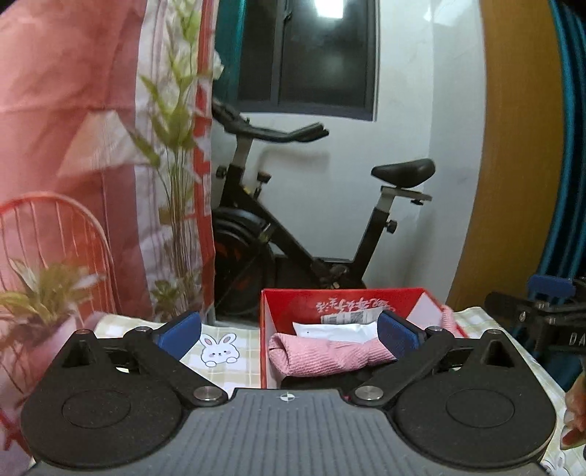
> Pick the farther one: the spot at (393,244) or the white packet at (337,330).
spot at (393,244)
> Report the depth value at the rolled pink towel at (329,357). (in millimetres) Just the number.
327
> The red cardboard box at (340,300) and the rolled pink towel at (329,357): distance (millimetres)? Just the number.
151
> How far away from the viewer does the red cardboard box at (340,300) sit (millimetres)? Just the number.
465
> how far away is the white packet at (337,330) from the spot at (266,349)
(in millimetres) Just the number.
170
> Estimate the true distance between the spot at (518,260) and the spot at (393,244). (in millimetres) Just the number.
715
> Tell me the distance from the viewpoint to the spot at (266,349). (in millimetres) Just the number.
325
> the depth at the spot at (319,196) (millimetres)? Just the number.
1301
